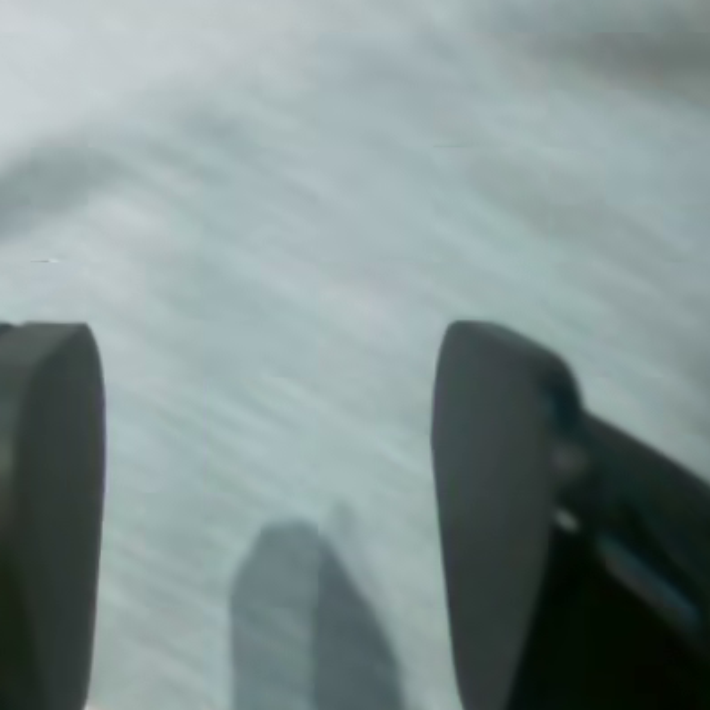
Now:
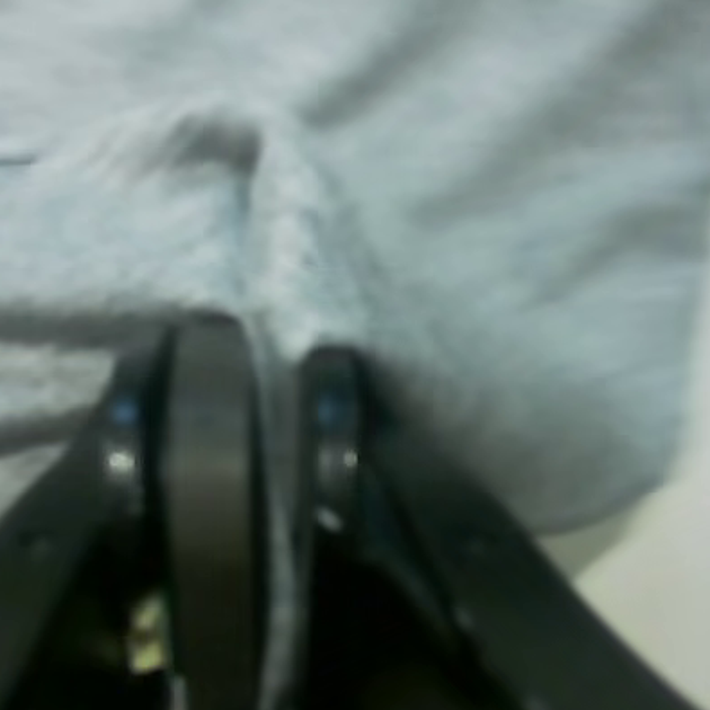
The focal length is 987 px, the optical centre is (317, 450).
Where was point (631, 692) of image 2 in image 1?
on the gripper
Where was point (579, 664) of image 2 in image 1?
on the gripper
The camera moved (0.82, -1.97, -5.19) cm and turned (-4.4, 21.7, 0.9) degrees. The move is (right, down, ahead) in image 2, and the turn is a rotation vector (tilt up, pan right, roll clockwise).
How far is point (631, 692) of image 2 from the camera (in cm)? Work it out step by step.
In image 1: it moves with the camera, so can't triangulate
Estimated depth ≈ 6.7 cm
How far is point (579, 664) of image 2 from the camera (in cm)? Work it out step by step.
In image 1: it moves with the camera, so can't triangulate
Estimated depth ≈ 6.9 cm
